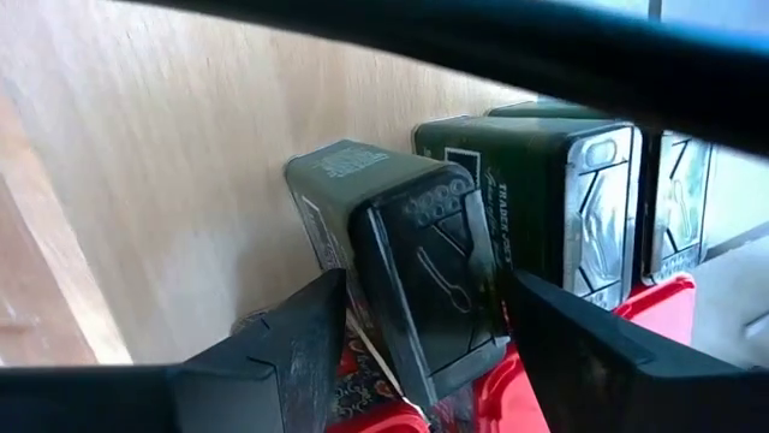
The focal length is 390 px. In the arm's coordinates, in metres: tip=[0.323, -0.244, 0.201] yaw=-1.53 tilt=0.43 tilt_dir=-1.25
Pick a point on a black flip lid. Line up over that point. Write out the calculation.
Black flip lid: pixel (415, 283)
Spot straight below the gripper: (429, 284)
Error right in the picture ≈ -0.010 m
Error up in the picture ≈ 0.006 m
Picture right, in the arm's axes = (cos(yaw), sin(yaw)) = (cos(-1.53), sin(-1.53)) = (0.041, -0.999)
Picture up, in the arm's axes = (-sin(yaw), cos(yaw)) = (0.999, 0.041)
Move = error right · picture right + error up · picture up = -0.010 · (0.041, -0.999) + 0.006 · (0.999, 0.041) = (0.006, 0.010) m
New position = tip + move = (0.323, -0.244) + (0.006, 0.010) = (0.329, -0.234) m
Length of the move = √(0.006² + 0.010²) = 0.012 m
Lined up before moving (within 0.02 m)? 0.012 < 0.02, so yes
